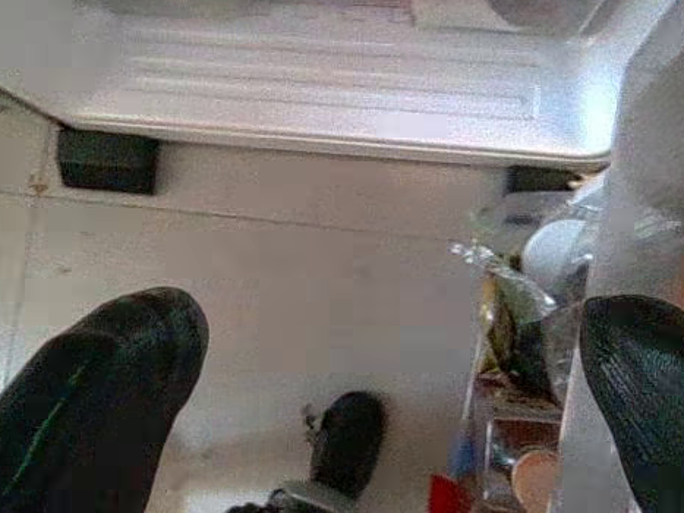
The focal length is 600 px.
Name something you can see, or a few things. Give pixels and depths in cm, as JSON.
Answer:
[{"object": "tiled floor", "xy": [251, 270], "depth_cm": 72.2}]

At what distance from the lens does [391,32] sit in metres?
0.615

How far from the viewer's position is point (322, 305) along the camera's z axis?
0.707m

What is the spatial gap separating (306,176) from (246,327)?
19.6 cm

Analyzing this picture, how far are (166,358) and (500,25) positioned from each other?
0.576 metres

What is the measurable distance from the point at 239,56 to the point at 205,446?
45.5cm

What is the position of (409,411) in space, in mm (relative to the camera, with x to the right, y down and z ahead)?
(77, 177, 683)

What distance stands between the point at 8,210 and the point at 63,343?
81.2 centimetres

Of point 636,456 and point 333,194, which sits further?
point 333,194

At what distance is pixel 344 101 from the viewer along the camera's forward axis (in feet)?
2.056

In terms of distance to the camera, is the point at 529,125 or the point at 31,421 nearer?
the point at 31,421

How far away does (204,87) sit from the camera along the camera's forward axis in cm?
65.6

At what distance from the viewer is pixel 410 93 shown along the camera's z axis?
614 mm

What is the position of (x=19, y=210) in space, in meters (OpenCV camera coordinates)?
(-0.418, -0.060, 0.775)

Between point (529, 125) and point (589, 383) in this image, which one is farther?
point (529, 125)

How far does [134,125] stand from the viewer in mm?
686

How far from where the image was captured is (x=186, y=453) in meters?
0.723

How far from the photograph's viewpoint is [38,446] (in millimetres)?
62
